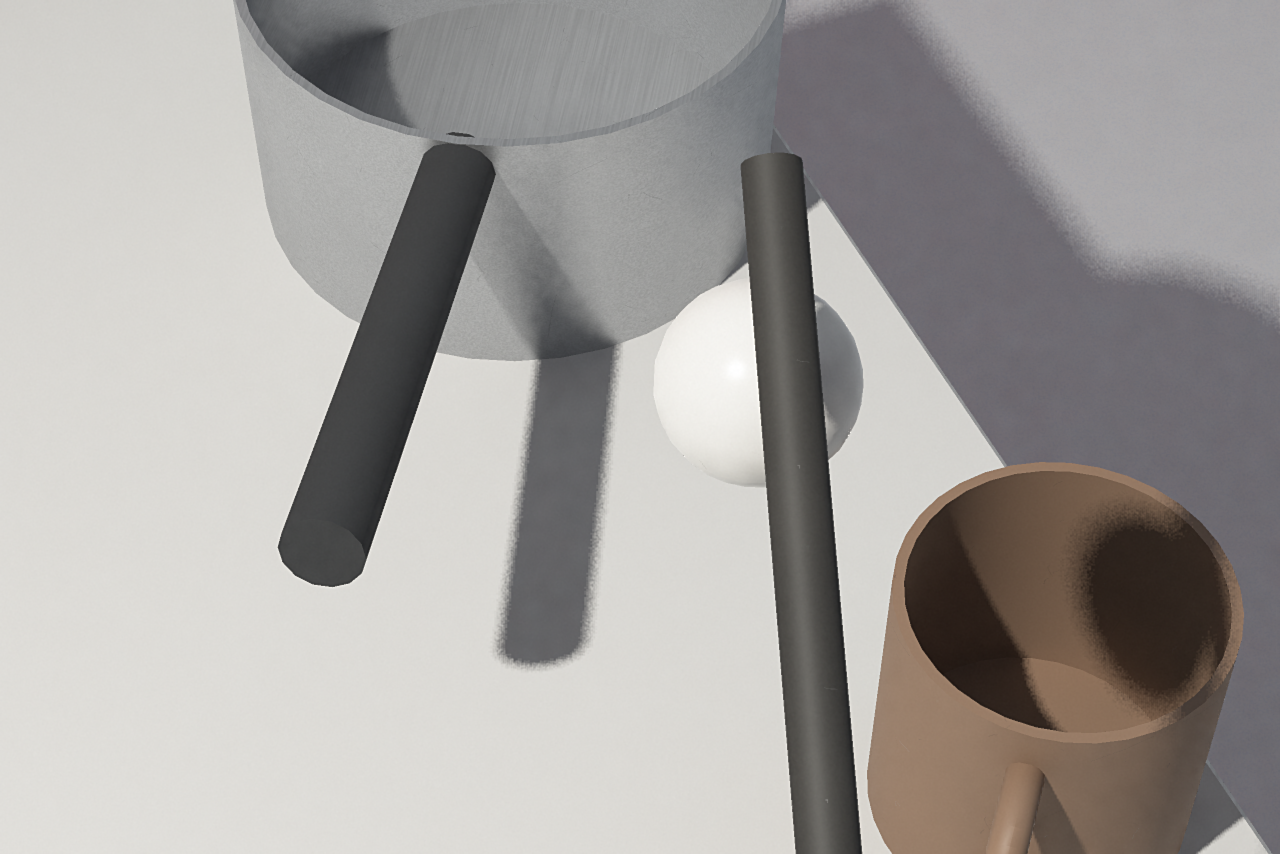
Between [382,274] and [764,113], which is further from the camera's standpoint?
[764,113]

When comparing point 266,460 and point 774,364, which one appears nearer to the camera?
point 774,364

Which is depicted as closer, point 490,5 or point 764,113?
point 764,113

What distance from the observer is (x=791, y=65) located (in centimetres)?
208.6

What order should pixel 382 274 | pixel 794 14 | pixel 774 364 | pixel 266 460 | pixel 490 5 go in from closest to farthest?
pixel 774 364, pixel 382 274, pixel 266 460, pixel 490 5, pixel 794 14

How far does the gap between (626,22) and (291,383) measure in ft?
0.63

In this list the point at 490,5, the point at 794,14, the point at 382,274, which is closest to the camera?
the point at 382,274

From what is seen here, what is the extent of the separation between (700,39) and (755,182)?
0.47 meters

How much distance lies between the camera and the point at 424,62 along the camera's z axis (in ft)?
3.19

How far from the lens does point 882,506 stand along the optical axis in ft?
2.81

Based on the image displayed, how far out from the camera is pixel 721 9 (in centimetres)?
94.9

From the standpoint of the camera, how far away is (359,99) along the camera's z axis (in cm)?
96.2

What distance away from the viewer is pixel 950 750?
28.38 inches

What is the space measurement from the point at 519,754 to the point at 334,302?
7.04 inches

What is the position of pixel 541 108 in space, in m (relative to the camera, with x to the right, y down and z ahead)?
(-0.033, -0.106, 0.960)

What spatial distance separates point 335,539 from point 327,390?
195 millimetres

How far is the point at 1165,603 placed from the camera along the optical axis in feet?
2.52

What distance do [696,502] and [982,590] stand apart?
0.10 m

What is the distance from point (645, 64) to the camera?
3.197 feet

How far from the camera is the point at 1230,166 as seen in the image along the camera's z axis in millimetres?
2024

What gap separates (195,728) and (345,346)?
0.483 ft

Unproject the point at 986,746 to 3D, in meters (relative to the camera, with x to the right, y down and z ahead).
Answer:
(0.086, 0.079, 0.710)

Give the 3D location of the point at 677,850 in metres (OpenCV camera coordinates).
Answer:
(0.010, 0.115, 0.779)
